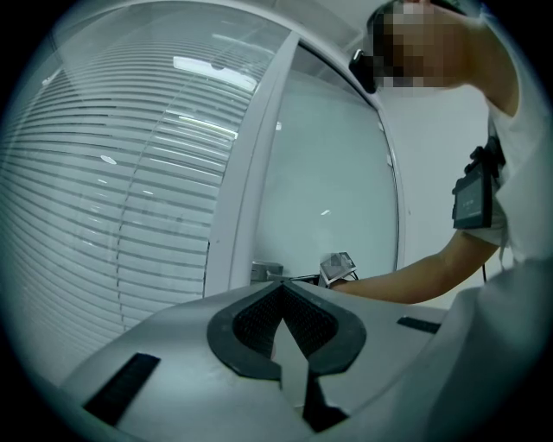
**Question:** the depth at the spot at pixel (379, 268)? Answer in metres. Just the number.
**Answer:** 0.556

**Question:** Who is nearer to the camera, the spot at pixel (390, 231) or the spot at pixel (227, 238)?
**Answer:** spot at pixel (227, 238)

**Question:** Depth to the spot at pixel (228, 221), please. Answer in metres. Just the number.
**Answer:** 0.194

